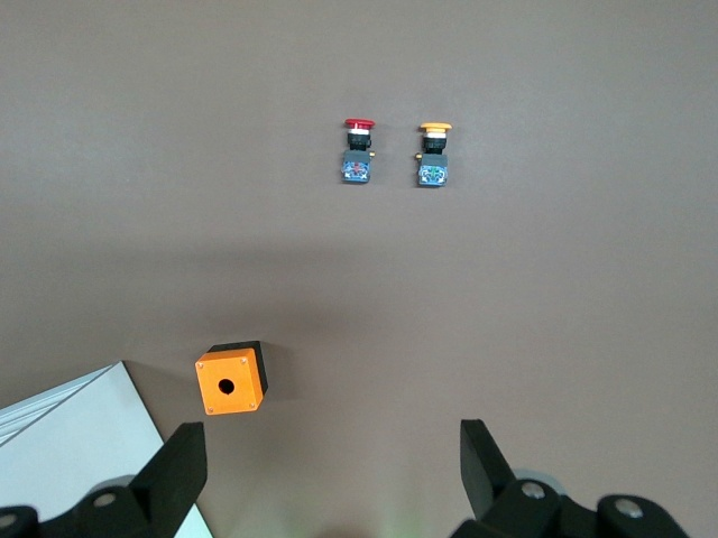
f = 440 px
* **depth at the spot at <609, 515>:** 0.094 meters
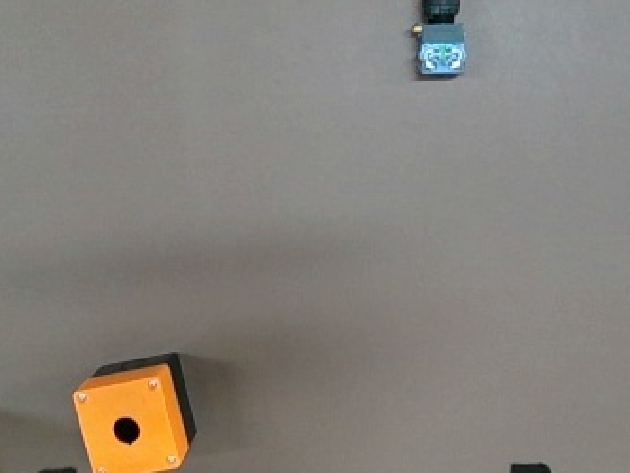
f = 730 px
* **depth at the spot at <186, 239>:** 0.628 meters
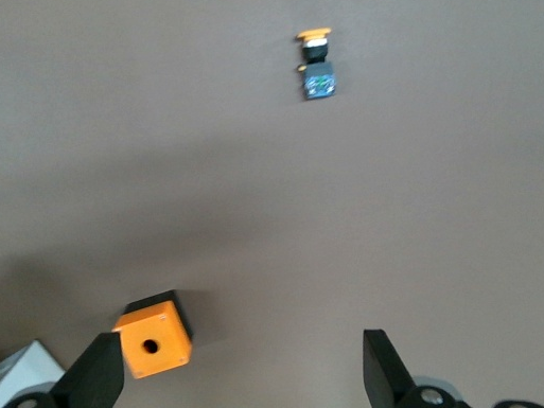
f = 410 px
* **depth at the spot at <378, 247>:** 0.567 meters
